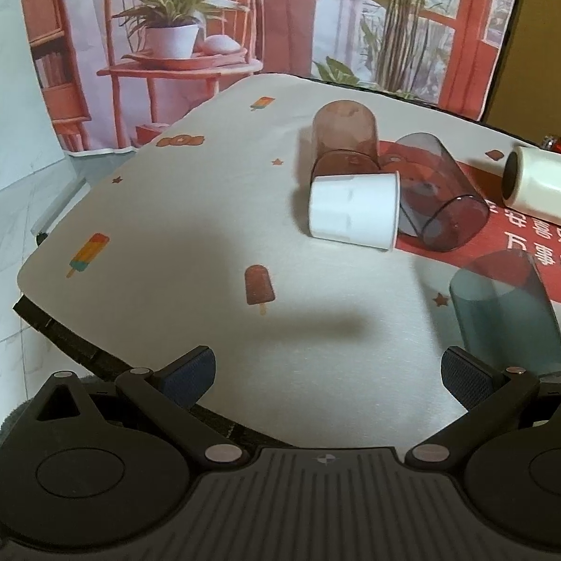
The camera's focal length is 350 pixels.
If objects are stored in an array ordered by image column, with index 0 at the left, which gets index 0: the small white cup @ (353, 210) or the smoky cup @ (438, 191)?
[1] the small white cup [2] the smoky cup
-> [1] the small white cup
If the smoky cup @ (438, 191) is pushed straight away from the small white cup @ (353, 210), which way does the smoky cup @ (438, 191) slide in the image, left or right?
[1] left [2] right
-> [2] right
